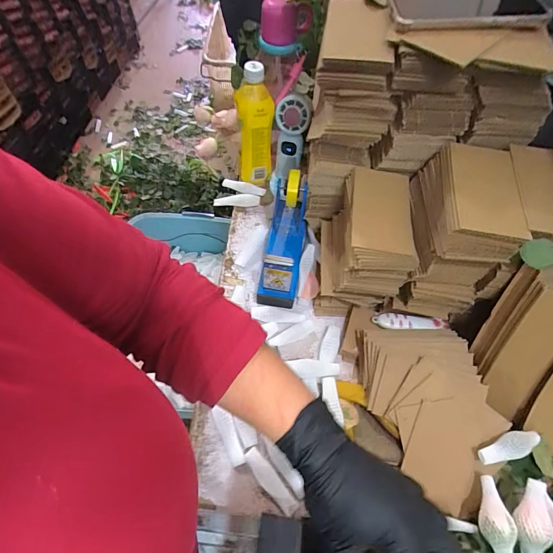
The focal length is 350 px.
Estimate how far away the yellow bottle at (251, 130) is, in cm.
64.7
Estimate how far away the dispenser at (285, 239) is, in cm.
57.0
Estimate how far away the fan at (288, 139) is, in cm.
66.1
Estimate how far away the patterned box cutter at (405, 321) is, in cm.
53.9
